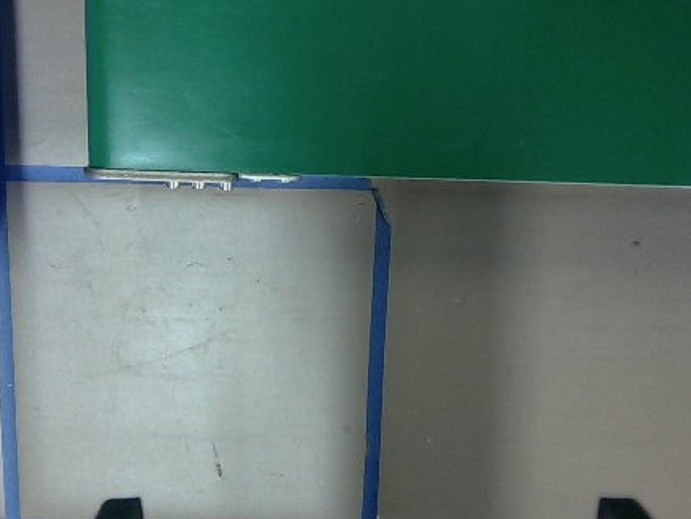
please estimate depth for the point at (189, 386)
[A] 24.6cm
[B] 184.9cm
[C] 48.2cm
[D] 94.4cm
C
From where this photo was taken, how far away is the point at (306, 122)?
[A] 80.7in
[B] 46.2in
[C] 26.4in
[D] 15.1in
D
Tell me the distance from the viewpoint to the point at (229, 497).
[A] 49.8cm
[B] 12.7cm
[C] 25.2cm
A
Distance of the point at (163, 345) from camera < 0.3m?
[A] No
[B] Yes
A
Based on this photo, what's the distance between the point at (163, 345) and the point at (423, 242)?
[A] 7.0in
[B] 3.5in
A
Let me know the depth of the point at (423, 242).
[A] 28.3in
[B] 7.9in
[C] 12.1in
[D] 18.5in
D
